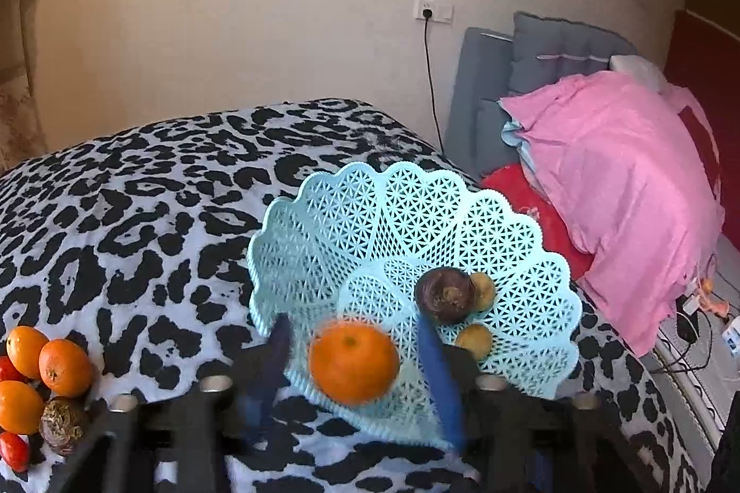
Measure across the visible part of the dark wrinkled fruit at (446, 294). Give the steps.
Physical span ≈ 4.1 cm
Endpoints: (422, 276), (470, 312)
Apparent span = √((470 - 422)² + (312 - 276)²) = 60 px
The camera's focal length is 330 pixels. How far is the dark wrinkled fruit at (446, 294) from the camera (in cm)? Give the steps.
Distance = focal length · physical span / apparent span = 330 · 4.1 / 60 = 22.5 cm
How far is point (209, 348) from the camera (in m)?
0.189
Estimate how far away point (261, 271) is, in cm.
18.0
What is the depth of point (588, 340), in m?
0.218
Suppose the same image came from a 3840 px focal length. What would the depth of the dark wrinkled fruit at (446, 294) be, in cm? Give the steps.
Distance = focal length · physical span / apparent span = 3840 · 4.1 / 60 = 262.4 cm
